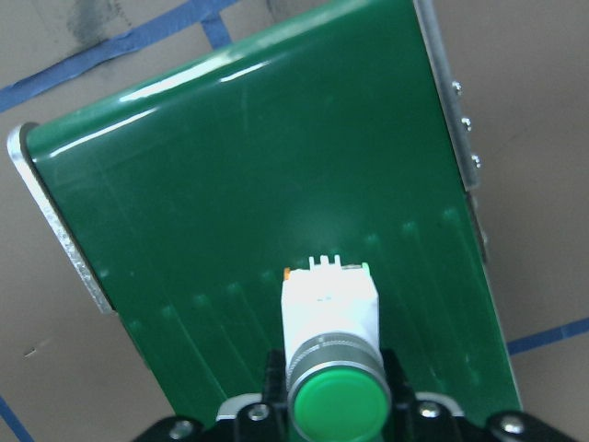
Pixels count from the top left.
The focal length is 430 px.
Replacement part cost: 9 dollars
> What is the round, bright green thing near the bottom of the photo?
A green push button
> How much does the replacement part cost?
9 dollars
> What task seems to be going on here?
A gripper seems to be picking up or placing a push button at a conveyor belt.
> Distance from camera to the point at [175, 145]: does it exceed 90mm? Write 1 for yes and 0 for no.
1
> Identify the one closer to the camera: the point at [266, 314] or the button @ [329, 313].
The button @ [329, 313].
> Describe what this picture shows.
A white part with a round green button and a metallic ring is above a shiny green conveyor belt with metal side rails, on a brown surface marked with blue tape.
